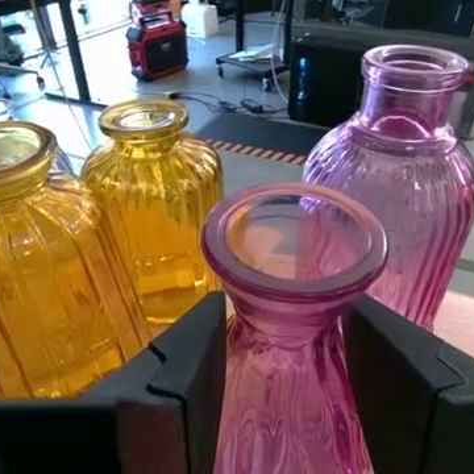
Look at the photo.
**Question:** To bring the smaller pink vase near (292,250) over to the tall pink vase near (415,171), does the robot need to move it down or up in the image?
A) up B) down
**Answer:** A

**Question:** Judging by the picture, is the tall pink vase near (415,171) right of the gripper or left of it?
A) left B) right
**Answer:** B

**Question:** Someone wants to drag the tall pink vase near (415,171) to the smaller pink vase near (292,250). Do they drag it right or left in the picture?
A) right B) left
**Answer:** B

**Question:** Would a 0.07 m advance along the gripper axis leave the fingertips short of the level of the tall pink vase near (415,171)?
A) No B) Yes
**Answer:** A

